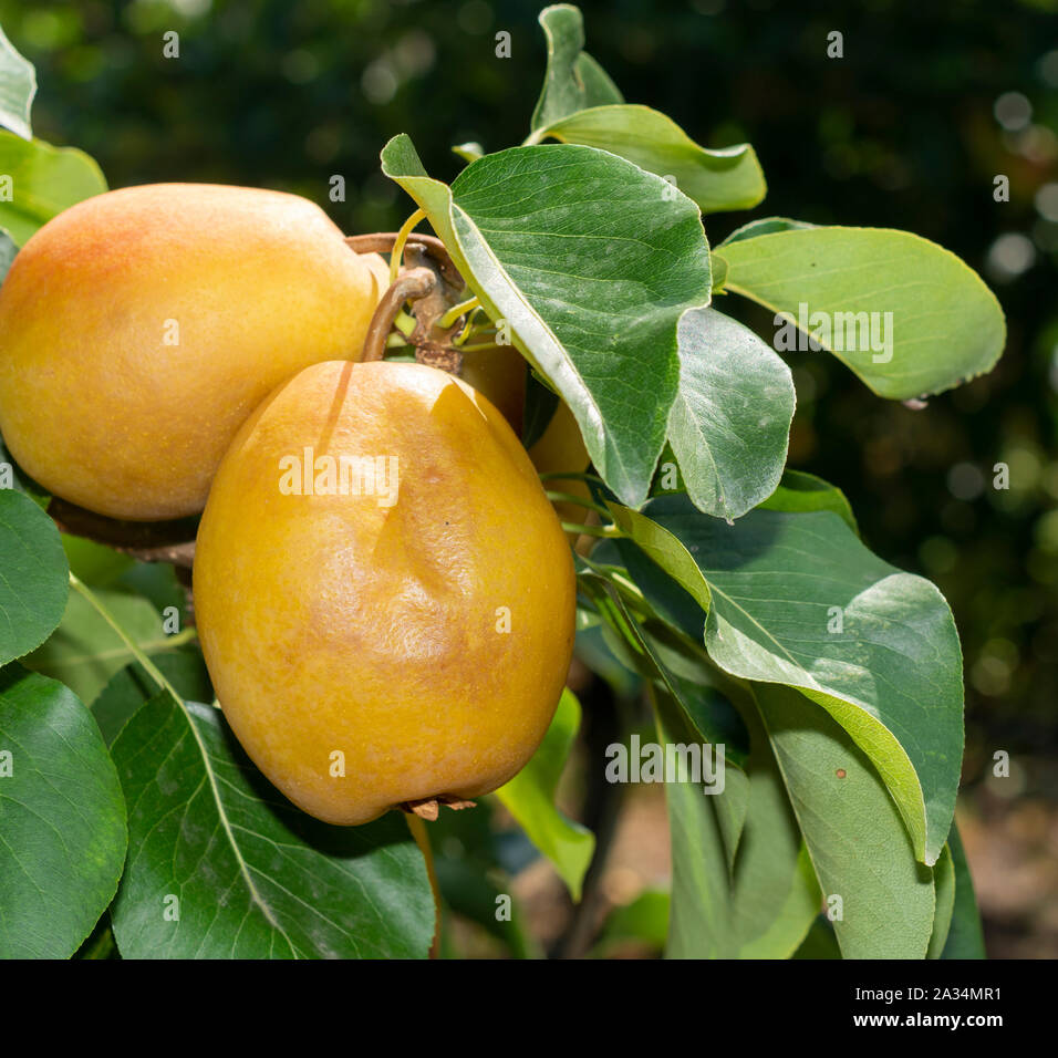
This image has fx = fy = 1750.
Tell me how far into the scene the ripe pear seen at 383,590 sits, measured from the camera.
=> approx. 10.2 in
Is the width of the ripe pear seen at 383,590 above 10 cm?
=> no
